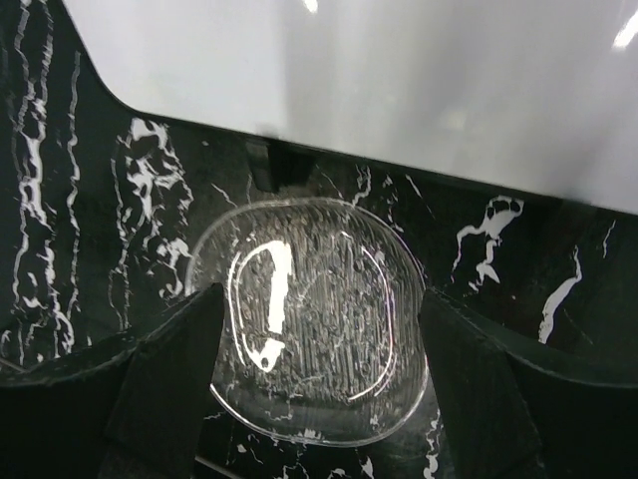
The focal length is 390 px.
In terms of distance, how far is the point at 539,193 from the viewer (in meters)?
0.17

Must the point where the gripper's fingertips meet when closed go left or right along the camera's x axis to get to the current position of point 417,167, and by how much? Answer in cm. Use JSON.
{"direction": "right", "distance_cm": 4.5}

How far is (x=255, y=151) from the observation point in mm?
195

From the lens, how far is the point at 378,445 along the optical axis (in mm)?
244

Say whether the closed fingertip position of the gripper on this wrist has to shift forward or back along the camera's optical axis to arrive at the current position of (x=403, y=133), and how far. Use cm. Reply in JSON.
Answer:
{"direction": "forward", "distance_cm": 2.1}

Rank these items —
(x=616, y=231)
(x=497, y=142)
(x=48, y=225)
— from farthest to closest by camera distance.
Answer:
1. (x=48, y=225)
2. (x=616, y=231)
3. (x=497, y=142)

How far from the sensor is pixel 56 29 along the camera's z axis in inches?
10.22

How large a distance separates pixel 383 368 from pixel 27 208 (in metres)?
0.29

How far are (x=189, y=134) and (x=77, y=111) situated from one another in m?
0.09

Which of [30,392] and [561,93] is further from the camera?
[561,93]

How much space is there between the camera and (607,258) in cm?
18.9

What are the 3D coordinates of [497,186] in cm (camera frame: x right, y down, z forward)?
(7.8, -2.6, 17.3)

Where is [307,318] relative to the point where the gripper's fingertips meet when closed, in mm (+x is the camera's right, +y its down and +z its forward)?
(-8, 27, 93)

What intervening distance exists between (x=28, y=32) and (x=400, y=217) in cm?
28.3

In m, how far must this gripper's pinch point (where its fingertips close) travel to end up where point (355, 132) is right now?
0.08

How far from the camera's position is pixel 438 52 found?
13.9 centimetres

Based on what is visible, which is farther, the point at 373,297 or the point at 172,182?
the point at 172,182

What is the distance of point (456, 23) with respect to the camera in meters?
0.13

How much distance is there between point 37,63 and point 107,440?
30.2 cm

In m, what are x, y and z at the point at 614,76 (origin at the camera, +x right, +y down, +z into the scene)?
(0.095, -0.054, 0.125)

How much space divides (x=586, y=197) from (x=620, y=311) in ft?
0.24

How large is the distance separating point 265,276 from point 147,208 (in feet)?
0.32

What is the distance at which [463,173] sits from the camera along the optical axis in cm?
17.4

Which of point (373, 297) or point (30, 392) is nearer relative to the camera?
point (30, 392)

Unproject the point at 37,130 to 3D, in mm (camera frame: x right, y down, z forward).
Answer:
(-207, -82, 279)

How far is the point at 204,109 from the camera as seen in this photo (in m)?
0.20

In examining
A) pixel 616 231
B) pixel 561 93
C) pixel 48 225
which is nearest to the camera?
pixel 561 93
